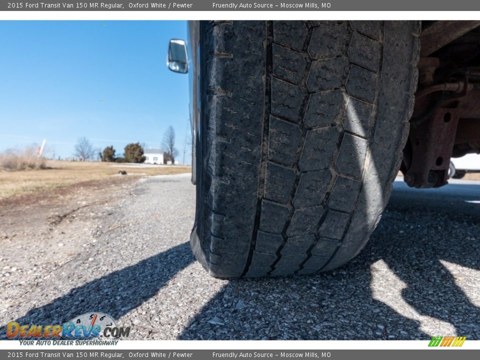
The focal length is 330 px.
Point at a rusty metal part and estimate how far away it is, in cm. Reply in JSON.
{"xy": [432, 148], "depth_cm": 57.7}
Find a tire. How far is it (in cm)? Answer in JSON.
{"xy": [298, 141], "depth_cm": 39.3}
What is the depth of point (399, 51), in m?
0.398
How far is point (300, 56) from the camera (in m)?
0.371
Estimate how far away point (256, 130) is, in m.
0.384
